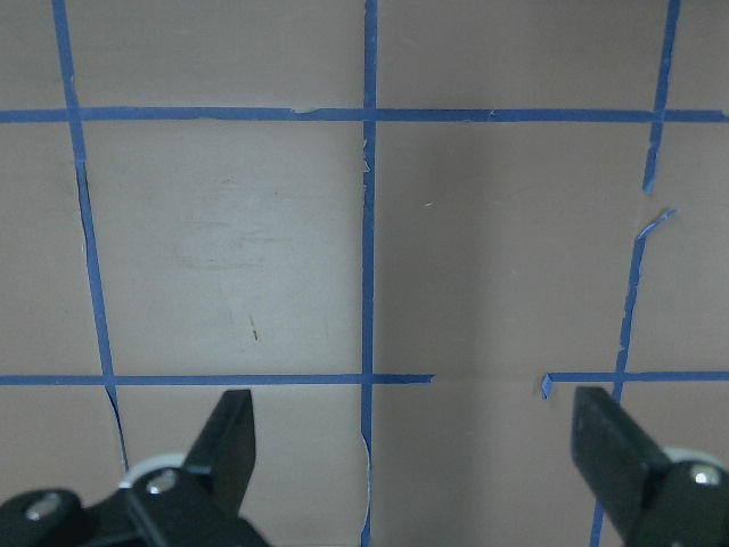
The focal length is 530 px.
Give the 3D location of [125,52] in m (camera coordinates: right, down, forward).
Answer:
(-0.193, -0.170, 0.414)

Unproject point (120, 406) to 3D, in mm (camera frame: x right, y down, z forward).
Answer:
(-238, 126, 499)

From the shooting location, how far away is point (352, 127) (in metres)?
0.434

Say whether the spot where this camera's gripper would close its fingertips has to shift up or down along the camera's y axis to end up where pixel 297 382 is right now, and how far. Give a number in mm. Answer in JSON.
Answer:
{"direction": "down", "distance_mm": 65}

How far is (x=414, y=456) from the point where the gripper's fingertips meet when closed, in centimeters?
39.2

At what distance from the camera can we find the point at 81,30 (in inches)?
16.09

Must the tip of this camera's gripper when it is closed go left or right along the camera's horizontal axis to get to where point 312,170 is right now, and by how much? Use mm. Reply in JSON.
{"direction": "left", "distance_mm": 62}

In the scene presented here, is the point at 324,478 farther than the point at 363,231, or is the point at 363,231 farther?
the point at 324,478

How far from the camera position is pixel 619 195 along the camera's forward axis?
45.7 cm

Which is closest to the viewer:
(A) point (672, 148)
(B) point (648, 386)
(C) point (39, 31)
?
(C) point (39, 31)

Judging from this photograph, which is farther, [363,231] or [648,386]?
[648,386]

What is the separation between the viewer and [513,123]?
1.435 ft

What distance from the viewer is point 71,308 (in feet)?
1.543

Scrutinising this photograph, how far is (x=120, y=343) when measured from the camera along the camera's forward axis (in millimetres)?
481

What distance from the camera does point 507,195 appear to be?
454 millimetres

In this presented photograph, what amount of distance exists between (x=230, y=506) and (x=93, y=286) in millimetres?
414

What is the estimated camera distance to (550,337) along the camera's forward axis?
0.491 metres

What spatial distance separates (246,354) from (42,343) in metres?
0.183

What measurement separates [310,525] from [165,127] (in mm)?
406

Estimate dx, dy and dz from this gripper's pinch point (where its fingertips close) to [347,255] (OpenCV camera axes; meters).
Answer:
(-0.034, -0.052, 0.305)

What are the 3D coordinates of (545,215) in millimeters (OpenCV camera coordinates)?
(147, -48, 460)

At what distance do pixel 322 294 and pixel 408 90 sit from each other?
187 millimetres

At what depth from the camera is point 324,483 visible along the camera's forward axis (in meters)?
0.529

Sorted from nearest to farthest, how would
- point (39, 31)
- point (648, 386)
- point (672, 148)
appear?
point (39, 31) → point (672, 148) → point (648, 386)

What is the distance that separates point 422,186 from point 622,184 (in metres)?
0.171

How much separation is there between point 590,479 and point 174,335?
1.373 feet

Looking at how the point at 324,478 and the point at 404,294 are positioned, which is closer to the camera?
the point at 404,294
